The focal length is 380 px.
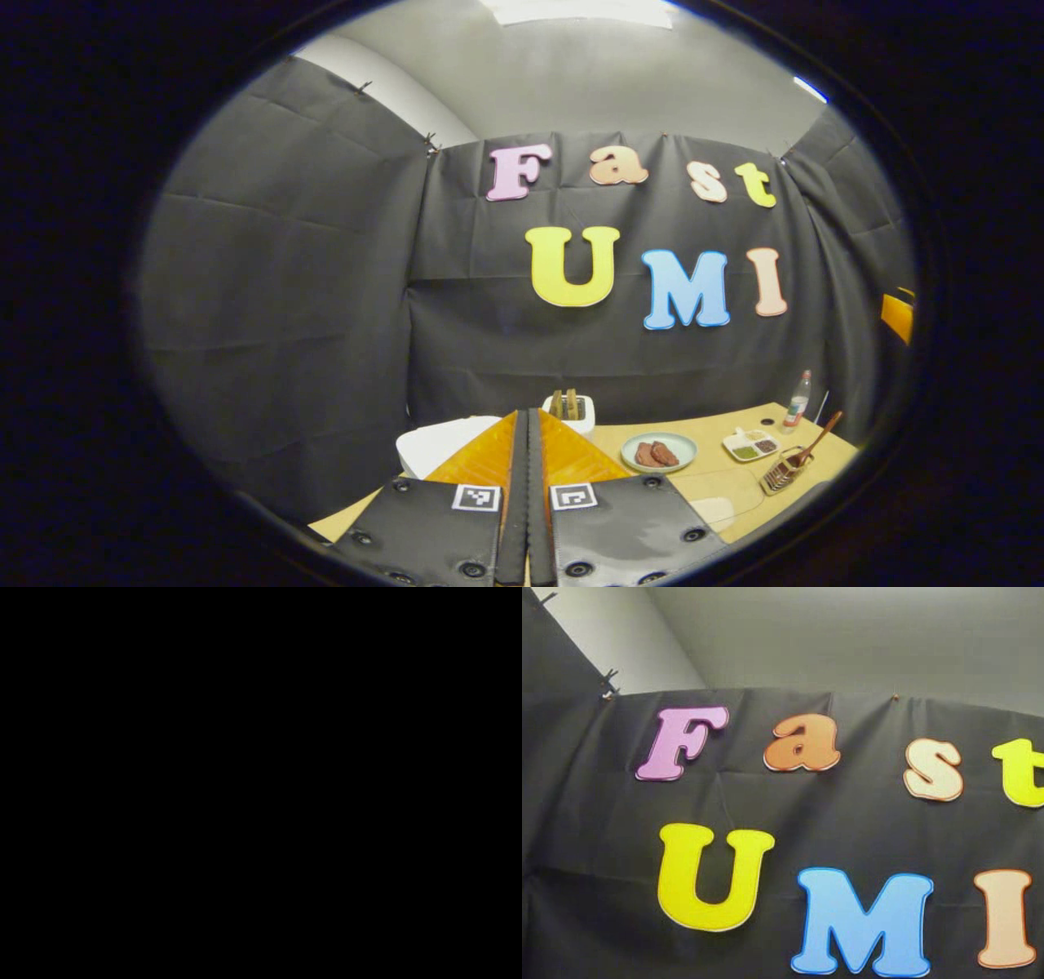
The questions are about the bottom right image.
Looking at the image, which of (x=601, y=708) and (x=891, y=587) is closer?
(x=601, y=708)

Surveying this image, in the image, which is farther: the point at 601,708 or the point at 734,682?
the point at 734,682

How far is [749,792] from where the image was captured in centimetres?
105.7

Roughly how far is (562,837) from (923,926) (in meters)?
1.12

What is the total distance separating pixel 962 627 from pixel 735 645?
157.4 cm

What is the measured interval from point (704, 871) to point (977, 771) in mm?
865

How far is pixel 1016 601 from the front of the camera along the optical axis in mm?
1575

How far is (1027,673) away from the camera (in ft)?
6.55

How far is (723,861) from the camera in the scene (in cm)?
94.9

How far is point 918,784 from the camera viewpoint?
1.01m

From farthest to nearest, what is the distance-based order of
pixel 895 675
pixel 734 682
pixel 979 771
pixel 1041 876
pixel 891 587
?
pixel 734 682 → pixel 895 675 → pixel 891 587 → pixel 979 771 → pixel 1041 876

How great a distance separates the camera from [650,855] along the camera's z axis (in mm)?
978

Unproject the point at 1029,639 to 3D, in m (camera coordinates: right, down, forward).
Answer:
(1.410, -1.130, 1.766)

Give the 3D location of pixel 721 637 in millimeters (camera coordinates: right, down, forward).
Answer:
(-519, -1244, 2561)

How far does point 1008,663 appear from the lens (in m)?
2.00

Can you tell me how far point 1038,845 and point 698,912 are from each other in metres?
0.96

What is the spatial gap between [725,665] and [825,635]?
2.928 feet

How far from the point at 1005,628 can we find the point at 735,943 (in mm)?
2314

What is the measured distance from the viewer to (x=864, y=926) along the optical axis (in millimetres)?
812

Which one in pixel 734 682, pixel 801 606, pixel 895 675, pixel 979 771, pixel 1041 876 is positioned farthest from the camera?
pixel 734 682

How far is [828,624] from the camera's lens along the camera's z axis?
224.2cm

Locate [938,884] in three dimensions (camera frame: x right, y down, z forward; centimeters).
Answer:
(39.0, 28.8, 84.0)

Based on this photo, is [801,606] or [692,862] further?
[801,606]
